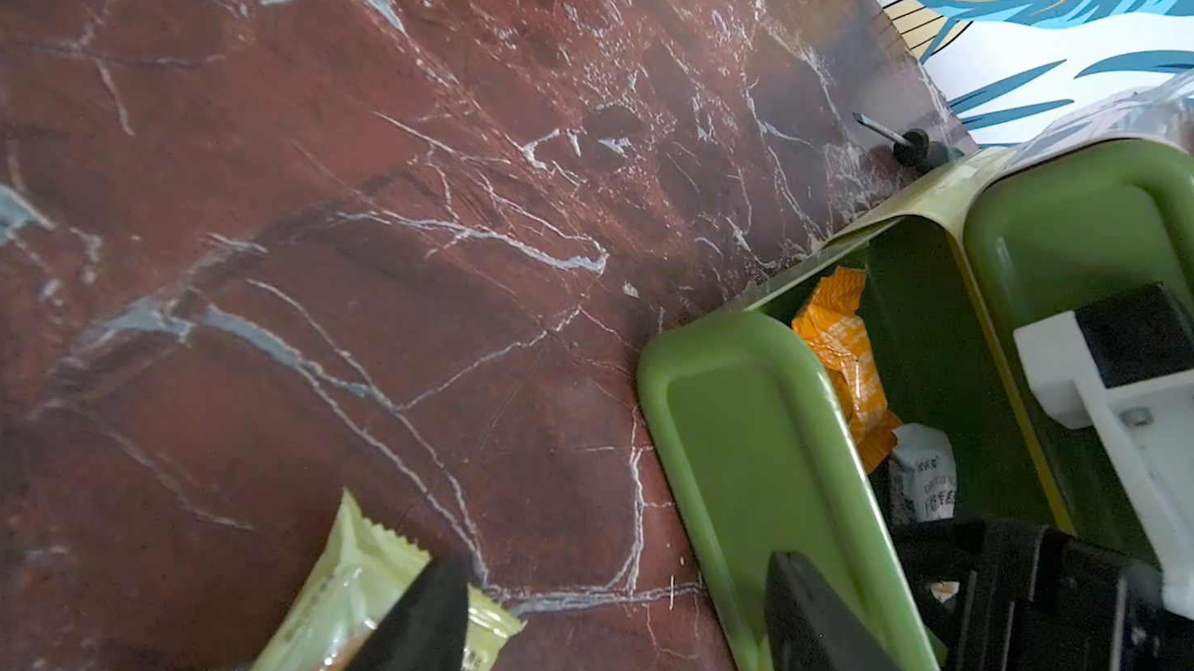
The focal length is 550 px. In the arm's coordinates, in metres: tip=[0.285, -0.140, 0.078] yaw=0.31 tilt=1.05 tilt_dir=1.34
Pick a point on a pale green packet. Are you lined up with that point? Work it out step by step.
Pale green packet: at (369, 565)
Where the gripper would land if it went straight down: (440, 550)
Error right in the image ≈ -0.024 m
Error up in the image ≈ -0.001 m
Image right, in the arm's axes = (cos(yaw), sin(yaw)) = (cos(0.31), sin(0.31)) = (0.952, 0.305)
Image up, in the arm's axes = (-sin(yaw), cos(yaw)) = (-0.305, 0.952)
Move = error right × image right + error up × image up = -0.024 × (0.952, 0.305) + (-0.001) × (-0.305, 0.952) = (-0.023, -0.008) m
Goal = tip + move = (0.285, -0.140) + (-0.023, -0.008) = (0.262, -0.148) m
Length of the move = √((-0.023)² + (-0.008)²) = 0.024 m
Lined up (within 0.02 m)? 0.024 ≥ 0.02, so no
